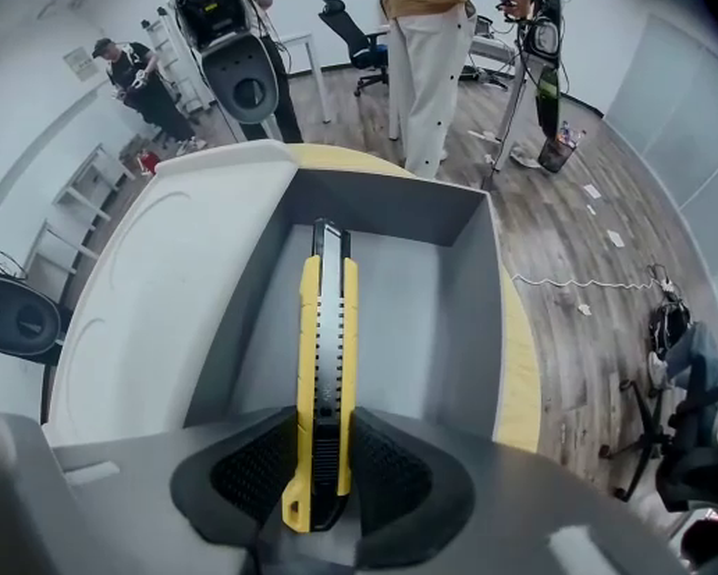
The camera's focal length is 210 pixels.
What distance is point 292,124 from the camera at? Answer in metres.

Approx. 1.042 metres.

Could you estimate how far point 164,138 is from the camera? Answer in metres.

Approx. 1.830 metres.

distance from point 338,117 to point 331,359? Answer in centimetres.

Approx. 191.8 centimetres.

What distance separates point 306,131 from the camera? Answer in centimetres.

Approx. 137.4 centimetres.

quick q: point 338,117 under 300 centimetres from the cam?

Yes.

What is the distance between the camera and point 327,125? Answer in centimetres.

Approx. 138.3 centimetres.

